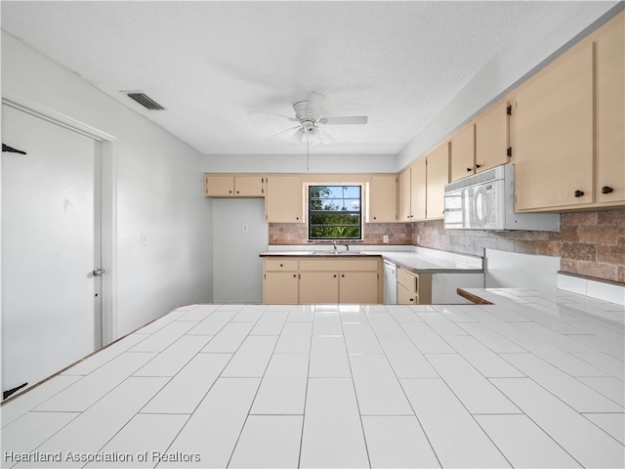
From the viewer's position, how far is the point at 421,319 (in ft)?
3.89

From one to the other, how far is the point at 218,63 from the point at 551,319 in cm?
234

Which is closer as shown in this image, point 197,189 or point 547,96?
point 547,96

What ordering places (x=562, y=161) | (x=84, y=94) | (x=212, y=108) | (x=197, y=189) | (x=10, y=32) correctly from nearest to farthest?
(x=562, y=161), (x=10, y=32), (x=84, y=94), (x=212, y=108), (x=197, y=189)

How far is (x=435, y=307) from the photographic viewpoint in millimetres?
1379

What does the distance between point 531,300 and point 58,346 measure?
3.02 m

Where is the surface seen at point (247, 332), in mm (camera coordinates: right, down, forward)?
(-246, 372, 1062)

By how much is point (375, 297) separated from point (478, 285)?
5.05 feet

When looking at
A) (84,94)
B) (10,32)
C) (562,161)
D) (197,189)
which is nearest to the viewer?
(562,161)

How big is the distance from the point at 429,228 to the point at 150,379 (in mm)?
3712

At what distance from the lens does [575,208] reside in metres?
1.33

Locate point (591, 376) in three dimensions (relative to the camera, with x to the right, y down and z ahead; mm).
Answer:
(738, 376, 742)

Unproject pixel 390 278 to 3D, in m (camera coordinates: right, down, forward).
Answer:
(0.97, 0.55, 3.49)

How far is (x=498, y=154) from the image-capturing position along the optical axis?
182 centimetres

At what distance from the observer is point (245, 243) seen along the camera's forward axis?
4.55m

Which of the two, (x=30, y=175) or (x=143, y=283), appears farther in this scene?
(x=143, y=283)

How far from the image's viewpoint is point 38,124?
1825mm

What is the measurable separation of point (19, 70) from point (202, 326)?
1934mm

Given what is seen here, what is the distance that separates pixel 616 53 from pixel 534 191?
2.11 ft

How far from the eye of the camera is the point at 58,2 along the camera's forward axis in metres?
1.40

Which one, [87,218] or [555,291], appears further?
[87,218]

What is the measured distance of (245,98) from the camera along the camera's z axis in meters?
2.39

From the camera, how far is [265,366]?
2.62ft
